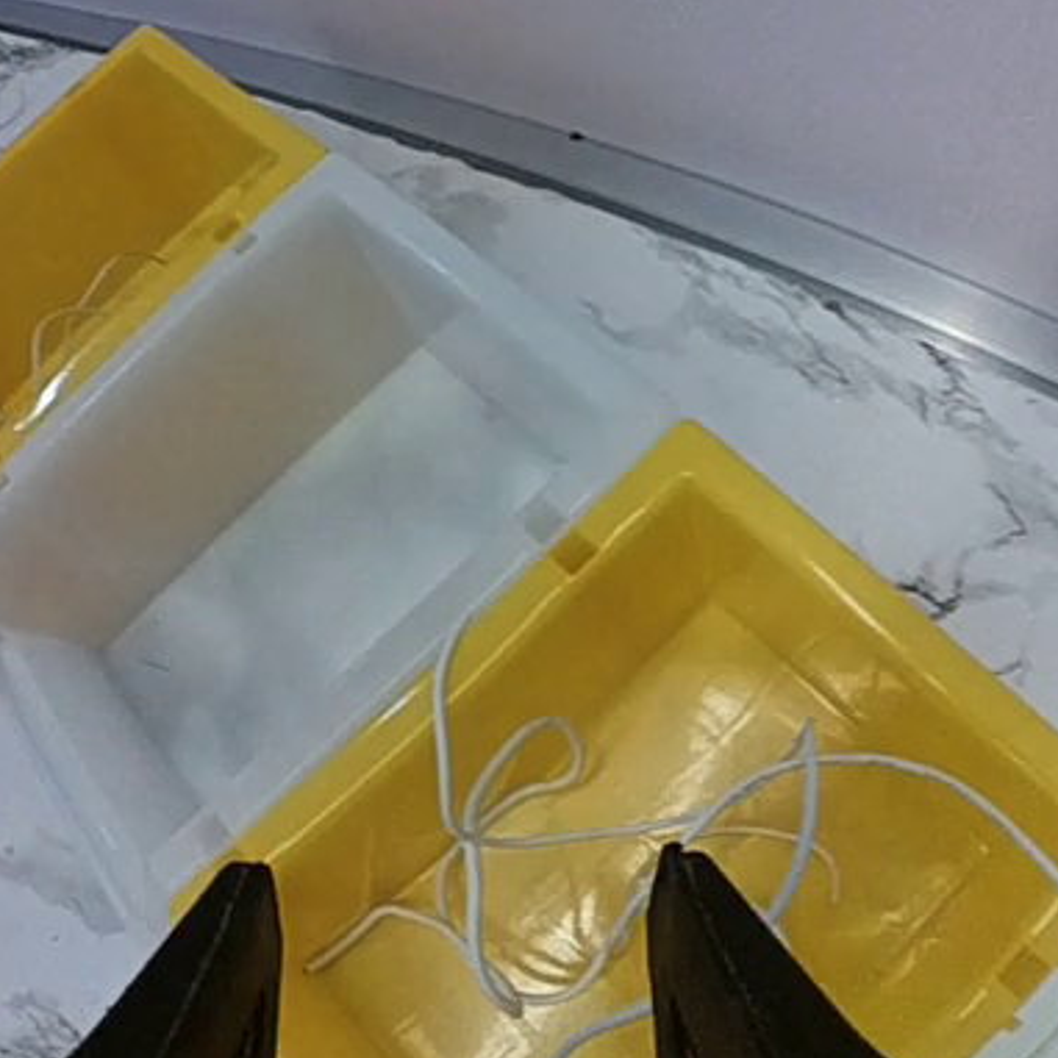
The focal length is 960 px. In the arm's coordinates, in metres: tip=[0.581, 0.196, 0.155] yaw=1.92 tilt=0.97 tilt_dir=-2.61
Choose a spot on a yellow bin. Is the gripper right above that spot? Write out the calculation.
Yellow bin: pixel (923, 645)
Where the gripper would land: (611, 895)
Error right in the picture ~ 0.066 m
Error up in the picture ~ 0.037 m
Picture right, in the arm's axes = (cos(yaw), sin(yaw)) = (cos(1.92), sin(1.92)) = (-0.342, 0.940)
Picture up, in the arm's axes = (-sin(yaw), cos(yaw)) = (-0.940, -0.342)
Move = error right * picture right + error up * picture up = 0.066 * (-0.342, 0.940) + 0.037 * (-0.940, -0.342) = (-0.057, 0.049) m
New position = tip + move = (0.581, 0.196) + (-0.057, 0.049) = (0.524, 0.245) m
Length of the move = sqrt((-0.057)**2 + 0.049**2) = 0.075 m
Lined up (within 0.02 m)? 0.075 >= 0.02, so no
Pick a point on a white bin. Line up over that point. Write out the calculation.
White bin: pixel (234, 415)
Where the gripper would land: (611, 895)
Error right in the picture ~ -0.092 m
Error up in the picture ~ 0.128 m
Picture right, in the arm's axes = (cos(yaw), sin(yaw)) = (cos(1.92), sin(1.92)) = (-0.342, 0.940)
Picture up, in the arm's axes = (-sin(yaw), cos(yaw)) = (-0.940, -0.342)
Move = error right * picture right + error up * picture up = -0.092 * (-0.342, 0.940) + 0.128 * (-0.940, -0.342) = (-0.089, -0.130) m
New position = tip + move = (0.581, 0.196) + (-0.089, -0.130) = (0.492, 0.066) m
Length of the move = sqrt((-0.089)**2 + (-0.130)**2) = 0.158 m
Lined up to begin with (within 0.02 m)? 0.158 >= 0.02, so no
